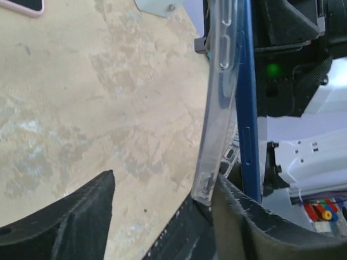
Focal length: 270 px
measured fingertip distance to the phone case at 218,91	6.2 cm.
